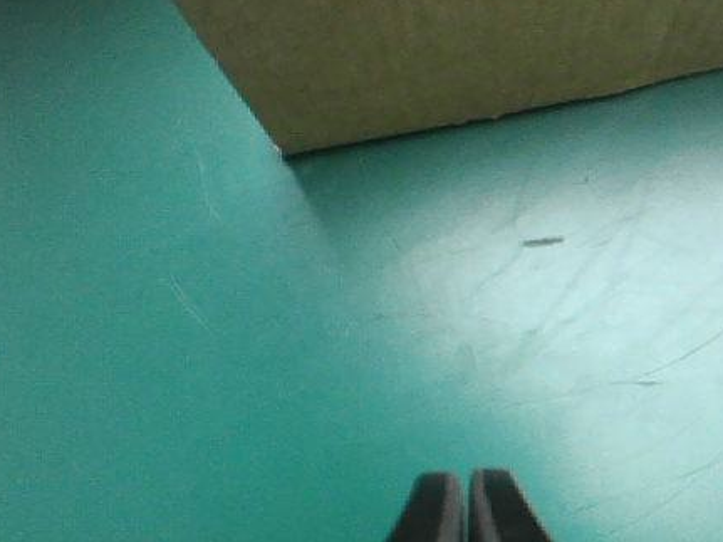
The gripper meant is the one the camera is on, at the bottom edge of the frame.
Input: In the hand cam, gripper up or down to aim squarely at the box at (x=566, y=39)?
(a) down
(b) up
Output: b
Input: Does the box at (x=566, y=39) lie left or right of the jaws?
(a) left
(b) right
Output: b
Input: Determine the axial distance between the fingertips and the box at (x=566, y=39).
(a) 0.046 m
(b) 0.082 m
Output: b
